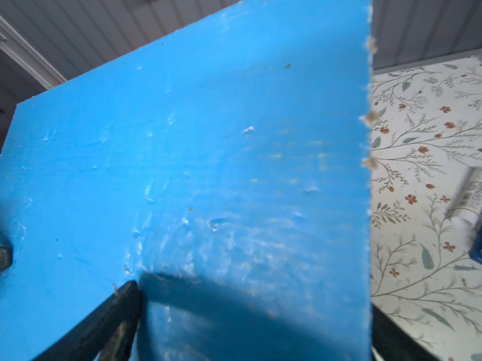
Looking at the image, does the white tube near (476, 193) sit to the right of the end effector? Answer yes or no.
Answer:
Yes.
Determine if the end effector, advanced 0.1 m along its pointing direction, would still be short of the white tube near (476, 193). Answer yes or no.
Answer:
Yes.
